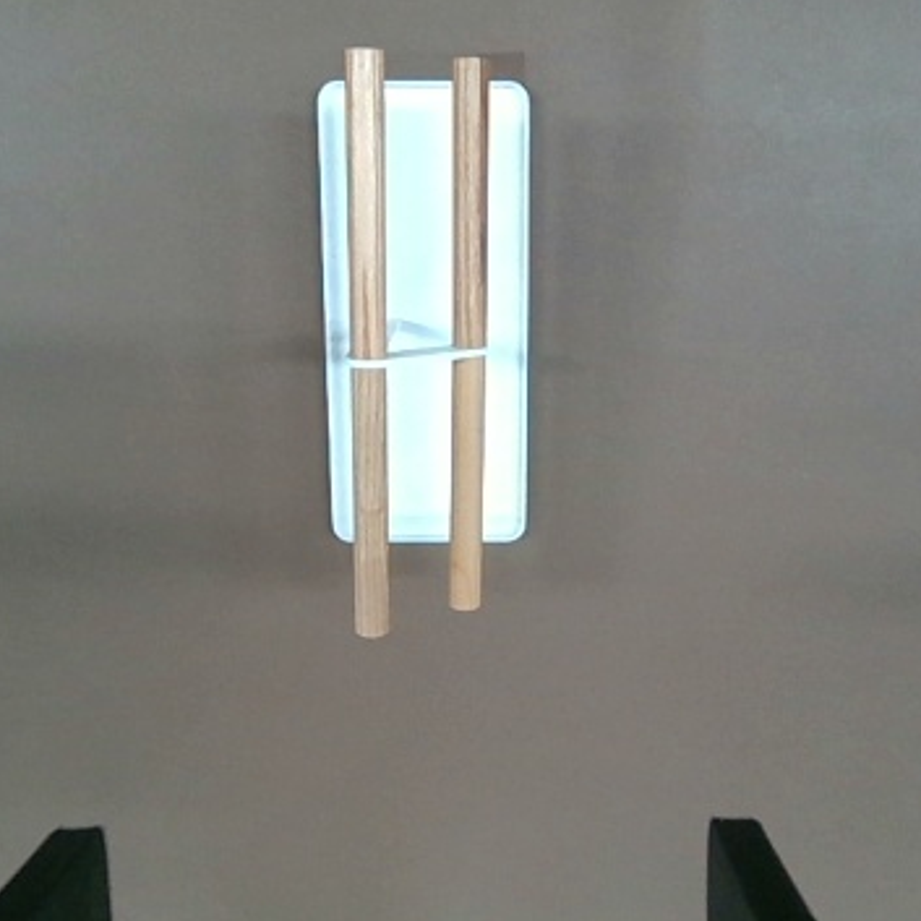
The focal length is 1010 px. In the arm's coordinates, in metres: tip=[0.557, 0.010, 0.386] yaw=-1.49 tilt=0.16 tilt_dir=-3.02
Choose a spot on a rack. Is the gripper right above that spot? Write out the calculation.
Rack: pixel (423, 319)
Spot straight below the gripper: (449, 433)
Error right in the picture ≈ -0.014 m
Error up in the picture ≈ 0.042 m
Picture right, in the arm's axes = (cos(yaw), sin(yaw)) = (cos(-1.49), sin(-1.49)) = (0.081, -0.997)
Picture up, in the arm's axes = (-sin(yaw), cos(yaw)) = (0.997, 0.081)
Move = error right * picture right + error up * picture up = -0.014 * (0.081, -0.997) + 0.042 * (0.997, 0.081) = (0.041, 0.017) m
Goal = tip + move = (0.557, 0.010) + (0.041, 0.017) = (0.598, 0.027) m
Distance to move = sqrt(0.041^2 + 0.017^2) = 0.044 m
Lined up (within 0.02 m)? 0.044 >= 0.02, so no
